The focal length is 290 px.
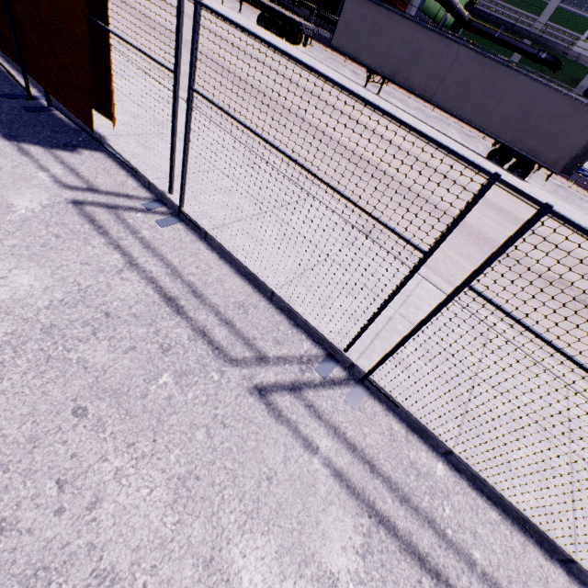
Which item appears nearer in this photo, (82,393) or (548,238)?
(82,393)

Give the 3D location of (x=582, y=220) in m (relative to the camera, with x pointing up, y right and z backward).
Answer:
(3.23, 12.57, -12.83)

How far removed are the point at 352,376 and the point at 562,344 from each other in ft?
16.5

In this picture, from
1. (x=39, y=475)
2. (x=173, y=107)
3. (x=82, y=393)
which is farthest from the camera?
(x=173, y=107)

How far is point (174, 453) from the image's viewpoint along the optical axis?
7.35ft

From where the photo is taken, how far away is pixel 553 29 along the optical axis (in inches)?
1293

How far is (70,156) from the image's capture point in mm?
4172

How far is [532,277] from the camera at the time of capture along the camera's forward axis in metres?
7.27

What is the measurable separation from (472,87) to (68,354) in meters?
20.3

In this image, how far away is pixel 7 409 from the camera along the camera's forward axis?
2082 millimetres

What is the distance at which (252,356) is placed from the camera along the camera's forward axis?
303 cm

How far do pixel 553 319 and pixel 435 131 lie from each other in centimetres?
1298

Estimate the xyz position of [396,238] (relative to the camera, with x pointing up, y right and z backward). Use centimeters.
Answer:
(117, 216, -620)

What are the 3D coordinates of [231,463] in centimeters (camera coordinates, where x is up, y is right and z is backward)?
(-134, -49, -233)

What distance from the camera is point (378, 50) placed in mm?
17219

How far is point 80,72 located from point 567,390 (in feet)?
26.0

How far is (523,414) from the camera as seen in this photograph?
3.58 m

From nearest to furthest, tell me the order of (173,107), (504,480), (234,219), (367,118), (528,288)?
(504,480) < (173,107) < (234,219) < (528,288) < (367,118)

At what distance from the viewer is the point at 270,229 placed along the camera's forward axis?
4391 mm

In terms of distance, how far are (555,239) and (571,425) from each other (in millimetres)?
9380

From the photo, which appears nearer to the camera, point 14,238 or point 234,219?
point 14,238

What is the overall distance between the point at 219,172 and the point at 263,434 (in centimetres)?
422
